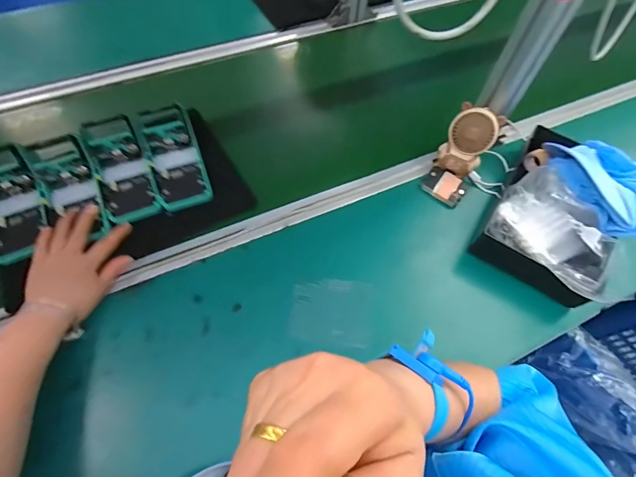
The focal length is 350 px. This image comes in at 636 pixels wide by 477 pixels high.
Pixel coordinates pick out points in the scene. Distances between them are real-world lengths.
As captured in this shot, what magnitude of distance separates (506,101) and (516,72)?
0.043m

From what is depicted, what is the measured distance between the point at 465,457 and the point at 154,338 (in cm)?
36.8

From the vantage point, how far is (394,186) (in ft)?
1.878

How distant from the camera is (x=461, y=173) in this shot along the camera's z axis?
0.558m

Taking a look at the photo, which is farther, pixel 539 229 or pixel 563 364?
pixel 563 364

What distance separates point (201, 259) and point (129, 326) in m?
0.119

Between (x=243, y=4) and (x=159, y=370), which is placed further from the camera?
(x=243, y=4)

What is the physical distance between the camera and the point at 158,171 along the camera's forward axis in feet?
1.781

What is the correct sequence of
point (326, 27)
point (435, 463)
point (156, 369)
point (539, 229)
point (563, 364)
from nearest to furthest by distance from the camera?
1. point (435, 463)
2. point (156, 369)
3. point (539, 229)
4. point (563, 364)
5. point (326, 27)

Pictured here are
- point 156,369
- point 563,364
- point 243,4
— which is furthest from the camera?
point 243,4

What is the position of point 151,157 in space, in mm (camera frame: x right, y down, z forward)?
(-263, -127, 551)

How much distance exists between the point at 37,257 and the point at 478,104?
66.5 cm

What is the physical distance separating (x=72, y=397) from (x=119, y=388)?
0.048m

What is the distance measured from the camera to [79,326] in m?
0.428

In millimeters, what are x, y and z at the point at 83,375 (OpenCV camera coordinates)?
(-273, 160, 409)

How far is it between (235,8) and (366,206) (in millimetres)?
1206

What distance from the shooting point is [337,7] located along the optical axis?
0.810 meters

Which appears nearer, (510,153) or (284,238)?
(284,238)

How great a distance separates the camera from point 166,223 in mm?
527

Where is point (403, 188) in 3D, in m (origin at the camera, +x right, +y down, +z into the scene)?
(0.140, -0.082, 0.574)

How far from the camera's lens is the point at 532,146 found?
55.6cm

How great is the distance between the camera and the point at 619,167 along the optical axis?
478 millimetres

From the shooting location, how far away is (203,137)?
56.0 centimetres
